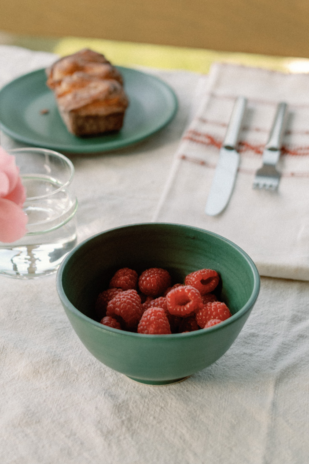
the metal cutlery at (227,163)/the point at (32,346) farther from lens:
The metal cutlery at (227,163)
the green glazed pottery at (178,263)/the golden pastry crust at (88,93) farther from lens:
The golden pastry crust
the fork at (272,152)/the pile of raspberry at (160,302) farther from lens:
The fork
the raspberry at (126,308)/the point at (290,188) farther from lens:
The point at (290,188)
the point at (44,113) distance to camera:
31.2 in
